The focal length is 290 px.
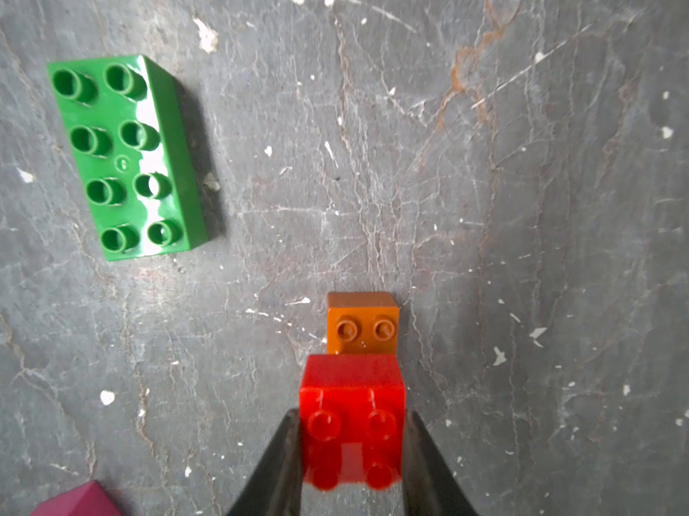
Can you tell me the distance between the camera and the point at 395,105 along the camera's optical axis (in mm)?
126

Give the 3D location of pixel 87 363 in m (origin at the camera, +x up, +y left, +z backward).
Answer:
(-0.047, 0.121, -0.142)

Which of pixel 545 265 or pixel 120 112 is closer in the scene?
pixel 120 112

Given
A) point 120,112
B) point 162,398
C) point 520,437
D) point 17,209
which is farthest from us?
point 520,437

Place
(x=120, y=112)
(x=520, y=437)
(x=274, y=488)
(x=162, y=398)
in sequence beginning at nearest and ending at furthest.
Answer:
(x=274, y=488) → (x=120, y=112) → (x=162, y=398) → (x=520, y=437)

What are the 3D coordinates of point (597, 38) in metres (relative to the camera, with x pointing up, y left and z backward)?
(0.092, -0.114, -0.125)

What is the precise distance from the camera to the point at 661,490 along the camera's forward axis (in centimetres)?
18.9

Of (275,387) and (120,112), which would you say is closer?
(120,112)

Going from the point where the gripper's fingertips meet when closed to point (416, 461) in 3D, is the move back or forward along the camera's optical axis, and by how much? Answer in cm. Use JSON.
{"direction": "back", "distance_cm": 2.4}

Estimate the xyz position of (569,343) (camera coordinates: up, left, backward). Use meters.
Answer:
(-0.046, -0.128, -0.158)

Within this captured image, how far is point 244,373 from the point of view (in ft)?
0.488

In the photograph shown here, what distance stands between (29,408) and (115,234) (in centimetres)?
10.5

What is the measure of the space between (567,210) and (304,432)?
6.06 inches

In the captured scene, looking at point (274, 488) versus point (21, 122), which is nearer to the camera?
point (274, 488)

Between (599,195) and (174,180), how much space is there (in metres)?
0.195

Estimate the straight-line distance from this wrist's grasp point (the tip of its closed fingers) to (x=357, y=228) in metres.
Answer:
0.076

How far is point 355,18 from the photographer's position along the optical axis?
4.66 inches

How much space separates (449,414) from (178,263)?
160mm

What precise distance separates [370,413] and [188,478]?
13.7 cm

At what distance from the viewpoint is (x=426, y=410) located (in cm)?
16.1

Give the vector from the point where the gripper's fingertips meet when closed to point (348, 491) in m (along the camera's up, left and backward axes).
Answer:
(-0.077, 0.002, -0.075)

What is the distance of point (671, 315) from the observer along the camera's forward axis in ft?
0.523

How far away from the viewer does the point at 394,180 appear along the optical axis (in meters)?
0.133

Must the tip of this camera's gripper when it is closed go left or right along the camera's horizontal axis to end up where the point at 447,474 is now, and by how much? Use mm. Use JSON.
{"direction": "right", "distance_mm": 19}

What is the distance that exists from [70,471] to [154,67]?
187mm

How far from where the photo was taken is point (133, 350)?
142mm

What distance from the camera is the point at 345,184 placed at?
13.2 centimetres
